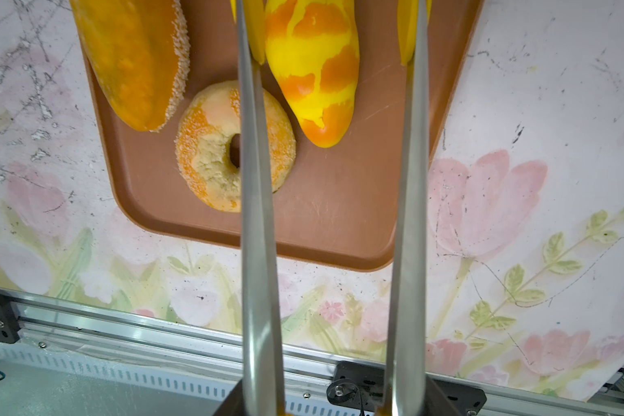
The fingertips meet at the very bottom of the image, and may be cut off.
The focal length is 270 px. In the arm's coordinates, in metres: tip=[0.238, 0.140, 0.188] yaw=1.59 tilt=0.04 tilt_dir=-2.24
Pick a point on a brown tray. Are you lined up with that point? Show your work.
Brown tray: at (336, 200)
Where the gripper would land: (338, 207)
Offset right in the picture ≈ -0.003 m
Offset up in the picture ≈ 0.006 m
Picture right, in the arm's axes = (cos(yaw), sin(yaw)) = (cos(1.59), sin(1.59)) = (-0.019, 1.000)
Picture up, in the arm's axes = (-sin(yaw), cos(yaw)) = (-1.000, -0.019)
Move = offset right × picture right + offset up × picture up = -0.003 × (-0.019, 1.000) + 0.006 × (-1.000, -0.019) = (-0.006, -0.003) m
New position = tip + move = (0.238, 0.140) + (-0.006, -0.003) = (0.232, 0.137) m
Distance to move = √((-0.006)² + (-0.003)²) = 0.007 m
Lined up (within 0.02 m)? 0.007 < 0.02, so yes
